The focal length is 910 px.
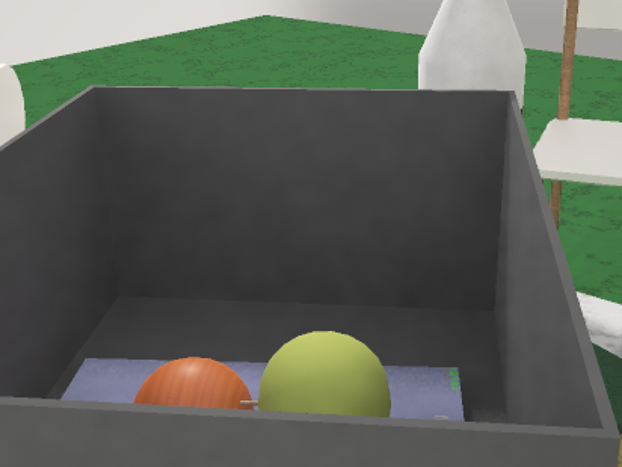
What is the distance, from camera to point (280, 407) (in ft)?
1.355

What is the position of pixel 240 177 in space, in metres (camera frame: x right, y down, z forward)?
(-0.051, -0.041, 0.663)

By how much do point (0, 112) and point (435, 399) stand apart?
0.391 meters

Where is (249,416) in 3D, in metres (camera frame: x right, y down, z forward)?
(-0.018, 0.054, 0.265)

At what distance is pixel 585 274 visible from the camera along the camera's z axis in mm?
2517

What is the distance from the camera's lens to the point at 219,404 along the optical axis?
1.435ft

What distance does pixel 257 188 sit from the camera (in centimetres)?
66.4

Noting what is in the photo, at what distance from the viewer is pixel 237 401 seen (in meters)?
0.446

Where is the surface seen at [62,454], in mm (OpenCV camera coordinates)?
(-76, 68, 279)

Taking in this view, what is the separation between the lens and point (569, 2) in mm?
2178

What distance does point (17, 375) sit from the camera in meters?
0.542

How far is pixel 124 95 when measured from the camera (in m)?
0.650

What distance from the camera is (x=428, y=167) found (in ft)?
2.103
